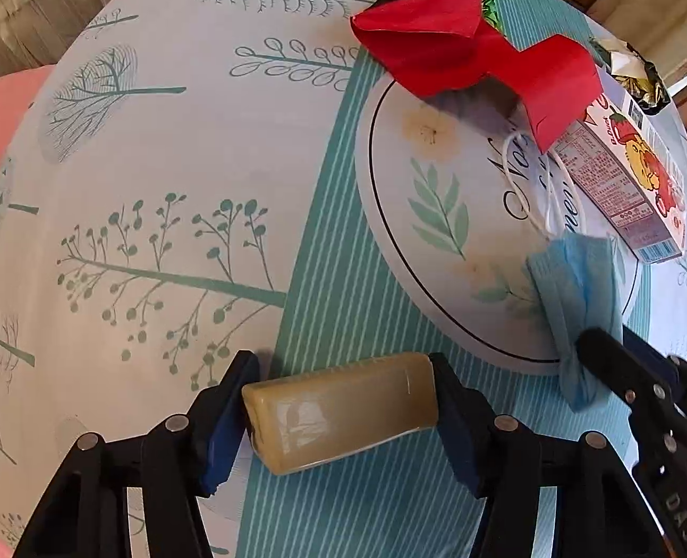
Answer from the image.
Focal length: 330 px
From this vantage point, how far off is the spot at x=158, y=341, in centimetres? 12.8
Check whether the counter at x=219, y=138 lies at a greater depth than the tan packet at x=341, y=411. Yes.
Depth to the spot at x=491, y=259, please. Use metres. 0.147
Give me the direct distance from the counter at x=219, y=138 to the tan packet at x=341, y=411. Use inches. 5.4
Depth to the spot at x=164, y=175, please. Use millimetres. 141
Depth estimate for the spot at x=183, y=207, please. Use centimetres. 13.9
